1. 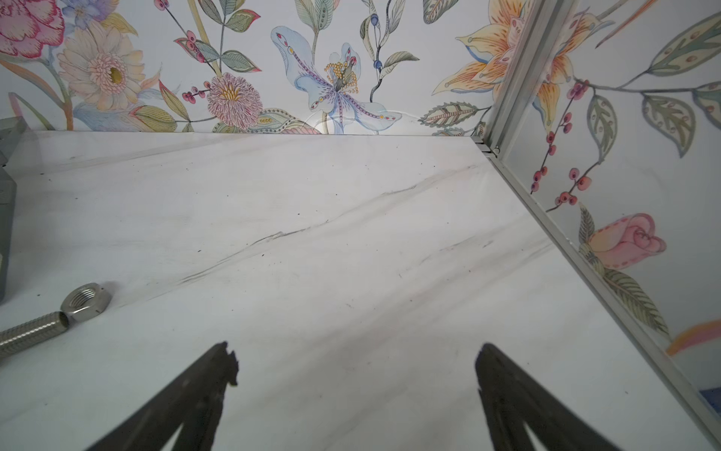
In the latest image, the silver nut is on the left.
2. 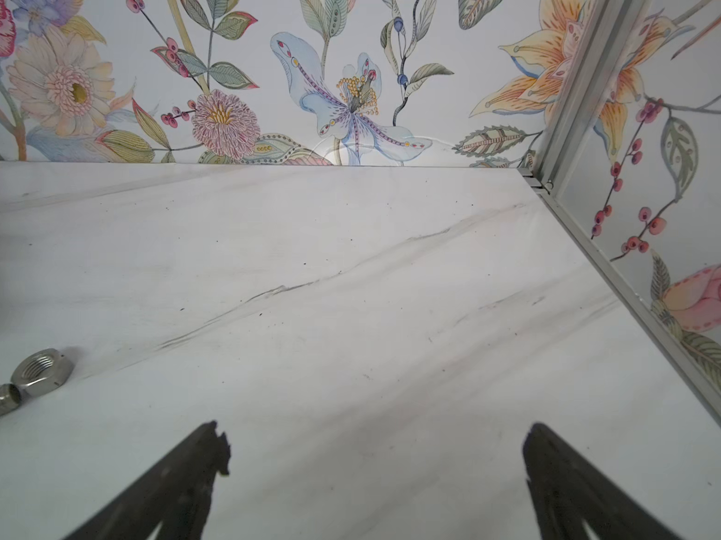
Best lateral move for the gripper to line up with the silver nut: left.
